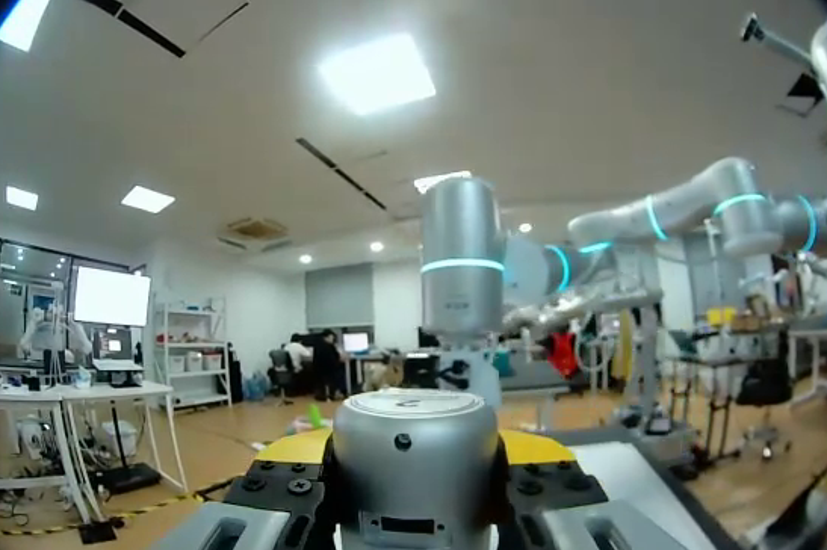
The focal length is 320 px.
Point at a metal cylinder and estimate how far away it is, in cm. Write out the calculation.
Position in the image: (463, 268)
Edge pixels: (422, 259), (502, 259)
Span in the image = 502 - 422 = 80 px
Physical span ≈ 9.2 cm
Distance = focal length · physical span / span in the image = 320 · 9.2 / 80 = 36.8 cm
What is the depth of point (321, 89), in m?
1.761
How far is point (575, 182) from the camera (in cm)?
320.8
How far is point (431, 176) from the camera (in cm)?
313.2
